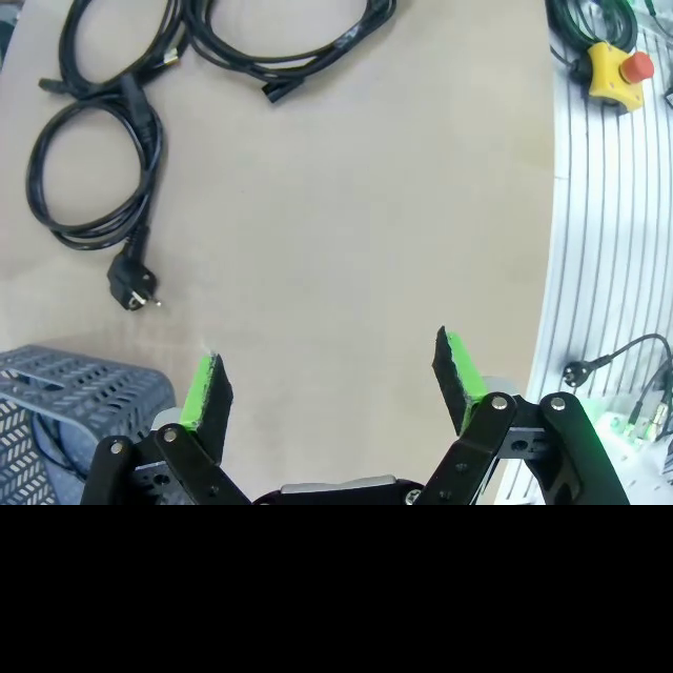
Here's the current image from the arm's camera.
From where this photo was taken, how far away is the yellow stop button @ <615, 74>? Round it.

Looking through the camera, the yellow stop button @ <615, 74> is about 0.35 metres away.

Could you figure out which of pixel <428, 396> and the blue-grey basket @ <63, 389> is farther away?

In this photo, of pixel <428, 396> and the blue-grey basket @ <63, 389>, the more distant one is pixel <428, 396>.

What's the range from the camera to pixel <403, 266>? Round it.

The range from the camera to pixel <403, 266> is 0.29 metres.

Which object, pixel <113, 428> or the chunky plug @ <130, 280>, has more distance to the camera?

Of pixel <113, 428> and the chunky plug @ <130, 280>, the camera is farther from the chunky plug @ <130, 280>.

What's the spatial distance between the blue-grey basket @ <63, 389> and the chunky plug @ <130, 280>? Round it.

The straight-line distance between the blue-grey basket @ <63, 389> and the chunky plug @ <130, 280> is 0.10 metres.

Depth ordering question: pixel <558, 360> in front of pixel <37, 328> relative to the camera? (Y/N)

N

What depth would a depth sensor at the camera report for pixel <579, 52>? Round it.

In camera coordinates, pixel <579, 52> has a depth of 0.40 metres.

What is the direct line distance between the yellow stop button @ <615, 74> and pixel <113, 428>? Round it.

A string stretched from the yellow stop button @ <615, 74> to pixel <113, 428> would measure 0.62 metres.

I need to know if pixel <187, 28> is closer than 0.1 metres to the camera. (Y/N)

N

